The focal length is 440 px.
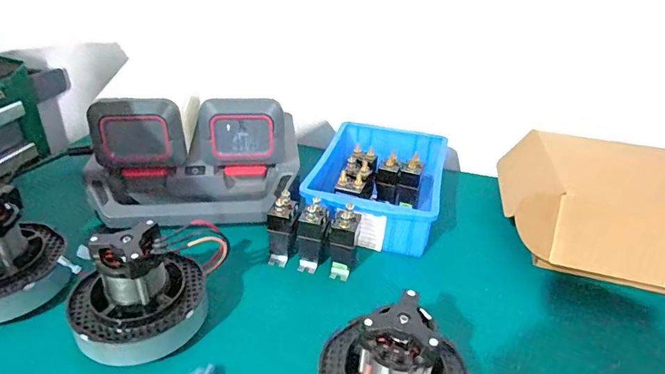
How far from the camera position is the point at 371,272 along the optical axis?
549 mm

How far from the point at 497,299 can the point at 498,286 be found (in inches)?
1.01

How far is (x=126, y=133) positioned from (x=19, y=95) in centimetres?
35.1

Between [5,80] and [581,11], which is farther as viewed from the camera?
[581,11]

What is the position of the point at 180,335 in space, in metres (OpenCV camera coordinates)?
(-0.147, 0.143, 0.427)

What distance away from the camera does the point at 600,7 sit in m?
1.02

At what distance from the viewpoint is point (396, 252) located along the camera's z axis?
57.7 centimetres

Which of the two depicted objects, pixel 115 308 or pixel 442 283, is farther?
pixel 442 283

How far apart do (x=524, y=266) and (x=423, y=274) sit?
5.21 inches

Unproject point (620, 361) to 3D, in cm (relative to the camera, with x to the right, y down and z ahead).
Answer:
(29.0, 17.5, 44.6)

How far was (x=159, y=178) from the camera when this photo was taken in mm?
594

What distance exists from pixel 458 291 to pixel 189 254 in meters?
0.31

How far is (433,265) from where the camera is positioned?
563mm

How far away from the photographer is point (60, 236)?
51.3 centimetres

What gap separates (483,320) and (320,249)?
0.655 ft

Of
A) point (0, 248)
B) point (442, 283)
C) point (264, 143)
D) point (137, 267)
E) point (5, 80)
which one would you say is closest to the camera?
point (137, 267)

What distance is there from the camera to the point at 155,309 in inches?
16.77

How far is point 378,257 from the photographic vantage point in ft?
1.88

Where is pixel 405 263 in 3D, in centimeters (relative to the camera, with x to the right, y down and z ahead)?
(9.2, 9.8, 56.2)

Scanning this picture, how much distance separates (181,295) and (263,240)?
0.504 feet

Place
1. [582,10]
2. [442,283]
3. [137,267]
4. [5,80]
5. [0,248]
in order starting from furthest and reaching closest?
[582,10]
[5,80]
[442,283]
[0,248]
[137,267]

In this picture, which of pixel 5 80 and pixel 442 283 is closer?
pixel 442 283

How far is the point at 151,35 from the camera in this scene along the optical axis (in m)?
1.78
